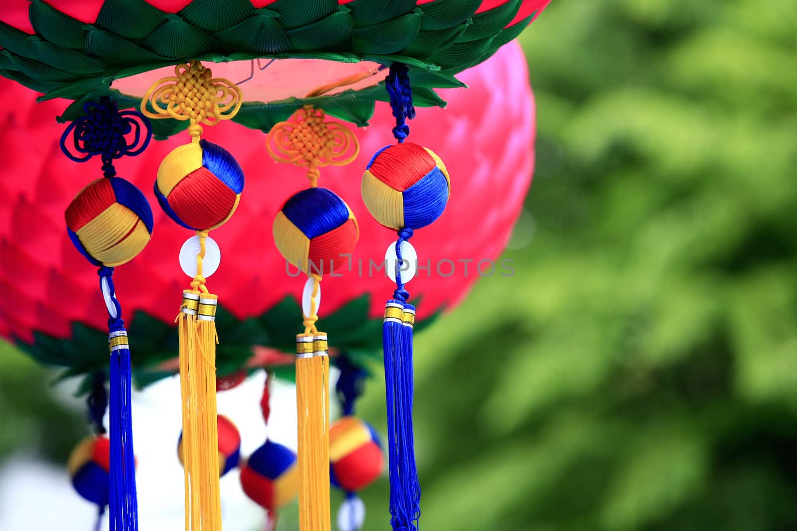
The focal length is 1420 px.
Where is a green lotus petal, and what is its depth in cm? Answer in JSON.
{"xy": [117, 49], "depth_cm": 68.8}
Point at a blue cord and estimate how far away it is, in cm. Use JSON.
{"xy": [400, 99], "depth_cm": 74.1}
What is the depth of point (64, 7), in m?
0.67
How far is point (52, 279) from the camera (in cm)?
87.5
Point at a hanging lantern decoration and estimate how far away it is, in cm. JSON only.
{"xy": [91, 470], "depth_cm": 95.5}
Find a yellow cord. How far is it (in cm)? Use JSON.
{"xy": [193, 98], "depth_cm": 72.2}
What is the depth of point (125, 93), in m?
0.80
